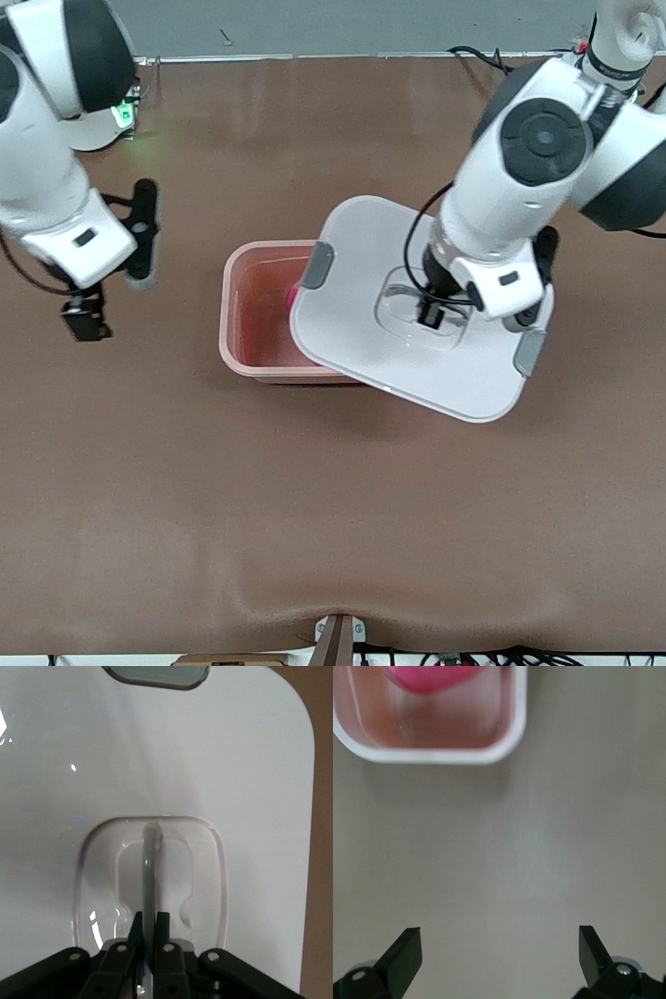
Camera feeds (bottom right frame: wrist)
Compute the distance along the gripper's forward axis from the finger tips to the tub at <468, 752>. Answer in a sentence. The fingertips would come level with the tub at <468, 752> after a forward move of 17.4 cm.
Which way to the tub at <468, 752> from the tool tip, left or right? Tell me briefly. The tub at <468, 752> lies to the gripper's left.
